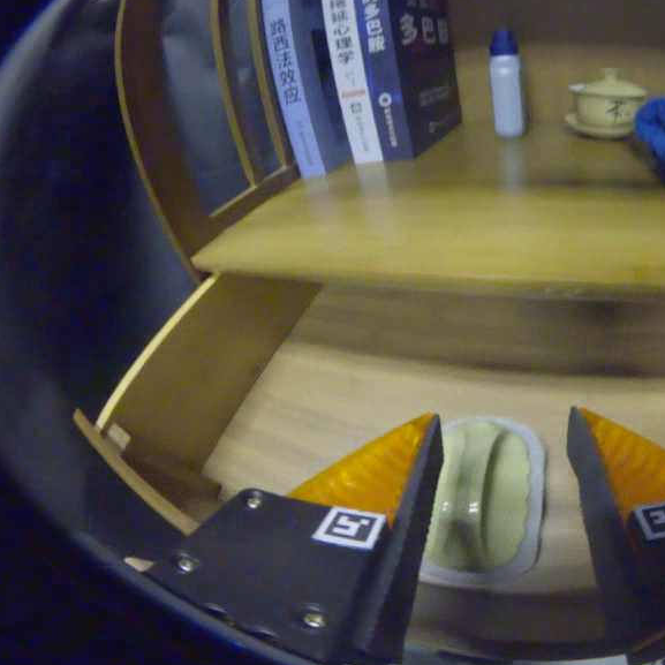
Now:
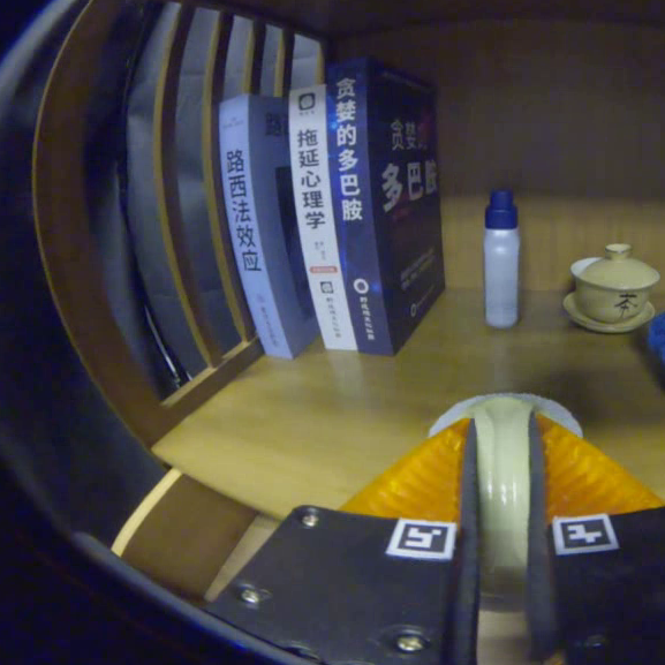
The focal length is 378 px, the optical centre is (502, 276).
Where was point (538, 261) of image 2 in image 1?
[544, 94]
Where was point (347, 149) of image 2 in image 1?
[370, 4]
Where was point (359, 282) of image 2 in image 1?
[383, 97]
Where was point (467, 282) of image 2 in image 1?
[480, 115]
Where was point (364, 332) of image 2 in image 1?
[388, 140]
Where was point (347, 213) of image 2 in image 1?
[372, 47]
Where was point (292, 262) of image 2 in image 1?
[326, 96]
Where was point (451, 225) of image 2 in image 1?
[464, 69]
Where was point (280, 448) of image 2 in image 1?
[311, 223]
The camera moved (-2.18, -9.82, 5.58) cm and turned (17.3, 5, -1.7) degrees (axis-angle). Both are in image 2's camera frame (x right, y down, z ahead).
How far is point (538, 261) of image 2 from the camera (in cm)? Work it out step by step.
In image 1: (544, 94)
Lens distortion: too large to triangulate
Estimated depth ~ 43.0 cm
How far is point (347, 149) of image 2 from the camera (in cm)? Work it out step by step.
In image 1: (370, 4)
Lens distortion: too large to triangulate
Estimated depth ~ 24.0 cm
